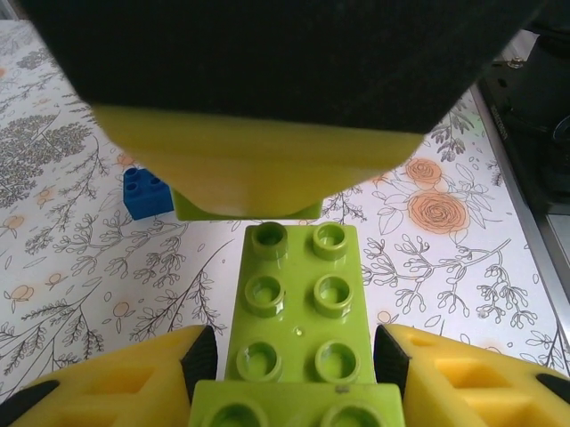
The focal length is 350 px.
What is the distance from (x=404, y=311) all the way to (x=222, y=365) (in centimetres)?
10.2

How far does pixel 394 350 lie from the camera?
0.253 feet

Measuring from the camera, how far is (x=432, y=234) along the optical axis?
224 millimetres

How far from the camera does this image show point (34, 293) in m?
0.211

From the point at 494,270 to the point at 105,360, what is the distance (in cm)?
20.8

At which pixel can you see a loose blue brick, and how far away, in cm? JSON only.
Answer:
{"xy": [144, 191], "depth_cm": 23.7}

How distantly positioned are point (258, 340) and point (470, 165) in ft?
0.820

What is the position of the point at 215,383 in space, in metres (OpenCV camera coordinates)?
(-0.013, 0.031, 0.063)

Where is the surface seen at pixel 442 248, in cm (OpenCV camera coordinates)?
(9.6, 2.2, 21.6)

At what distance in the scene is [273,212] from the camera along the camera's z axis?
0.207 feet

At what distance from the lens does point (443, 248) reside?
0.709 feet

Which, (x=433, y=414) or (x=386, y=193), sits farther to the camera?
(x=386, y=193)

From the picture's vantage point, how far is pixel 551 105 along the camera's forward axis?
0.250 meters

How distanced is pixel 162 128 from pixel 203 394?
0.164 ft

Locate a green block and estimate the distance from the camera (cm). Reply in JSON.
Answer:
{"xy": [301, 311], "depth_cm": 7.9}

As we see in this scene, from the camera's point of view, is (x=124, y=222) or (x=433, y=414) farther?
(x=124, y=222)

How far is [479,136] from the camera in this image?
28.7 cm

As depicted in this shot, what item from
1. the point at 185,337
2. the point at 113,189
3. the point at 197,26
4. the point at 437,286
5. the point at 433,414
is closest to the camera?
the point at 197,26

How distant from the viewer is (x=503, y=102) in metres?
0.298
